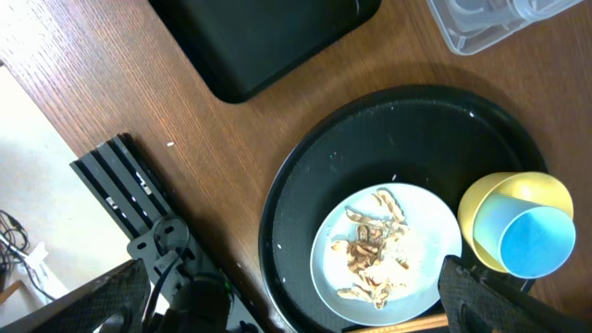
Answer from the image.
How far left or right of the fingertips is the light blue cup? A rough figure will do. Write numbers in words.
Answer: Twenty-five centimetres to the right
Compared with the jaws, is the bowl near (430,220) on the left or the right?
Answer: Right
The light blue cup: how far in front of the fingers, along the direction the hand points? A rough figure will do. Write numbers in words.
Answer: Twenty centimetres
